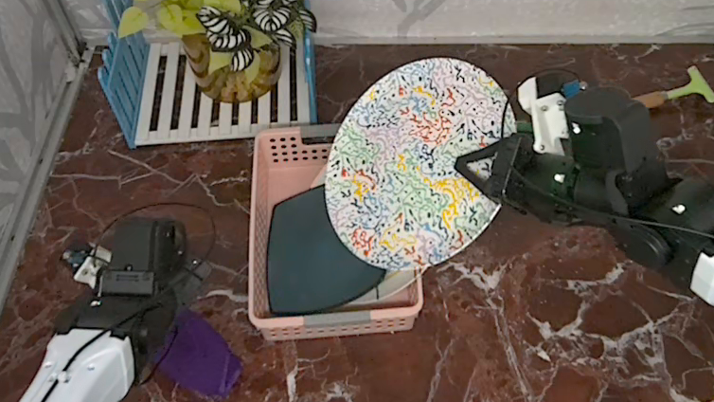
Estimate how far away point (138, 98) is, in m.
1.126
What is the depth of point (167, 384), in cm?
85.5
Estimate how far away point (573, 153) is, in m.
0.609
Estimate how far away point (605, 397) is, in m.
0.850
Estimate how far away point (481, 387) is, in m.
0.859
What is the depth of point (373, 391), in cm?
85.5
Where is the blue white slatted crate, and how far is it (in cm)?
(149, 94), 114.1 cm
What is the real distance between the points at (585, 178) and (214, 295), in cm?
54.0
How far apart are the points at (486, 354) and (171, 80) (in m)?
0.657
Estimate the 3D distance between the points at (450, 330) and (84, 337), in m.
0.482
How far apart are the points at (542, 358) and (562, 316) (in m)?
0.066
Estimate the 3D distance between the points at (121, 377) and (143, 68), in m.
0.680
